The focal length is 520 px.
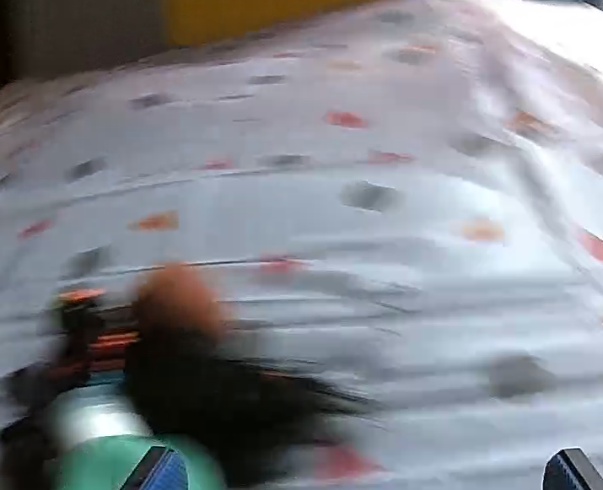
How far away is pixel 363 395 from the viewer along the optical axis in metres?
0.232

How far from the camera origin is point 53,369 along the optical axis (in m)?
0.232

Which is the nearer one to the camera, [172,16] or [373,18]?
[373,18]

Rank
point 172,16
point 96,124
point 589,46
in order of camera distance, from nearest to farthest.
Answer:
point 589,46 < point 96,124 < point 172,16

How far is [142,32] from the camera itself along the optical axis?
87.2 cm

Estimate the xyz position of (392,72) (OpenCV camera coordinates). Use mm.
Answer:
(87, -174, 495)

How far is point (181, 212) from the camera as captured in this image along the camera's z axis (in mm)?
376

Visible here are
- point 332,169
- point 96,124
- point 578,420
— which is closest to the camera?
point 578,420

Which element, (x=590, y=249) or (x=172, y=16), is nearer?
(x=590, y=249)

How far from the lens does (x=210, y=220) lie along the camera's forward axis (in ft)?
1.184

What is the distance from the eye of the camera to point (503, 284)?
0.271 m

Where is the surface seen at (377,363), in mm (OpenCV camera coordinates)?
(36, 57, 245)

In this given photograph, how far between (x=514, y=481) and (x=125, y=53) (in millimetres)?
946

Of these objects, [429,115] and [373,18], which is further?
[373,18]

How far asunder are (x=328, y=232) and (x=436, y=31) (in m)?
0.334

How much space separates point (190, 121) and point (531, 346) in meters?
0.410

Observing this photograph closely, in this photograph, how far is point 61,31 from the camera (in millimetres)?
895

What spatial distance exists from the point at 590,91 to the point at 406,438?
0.341 metres

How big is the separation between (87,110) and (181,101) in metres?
0.115

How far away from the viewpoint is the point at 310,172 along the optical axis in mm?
394

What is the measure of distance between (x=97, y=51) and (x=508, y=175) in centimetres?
84.1

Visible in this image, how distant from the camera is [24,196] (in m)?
0.460

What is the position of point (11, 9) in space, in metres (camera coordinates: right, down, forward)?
(-0.623, -0.512, 0.897)
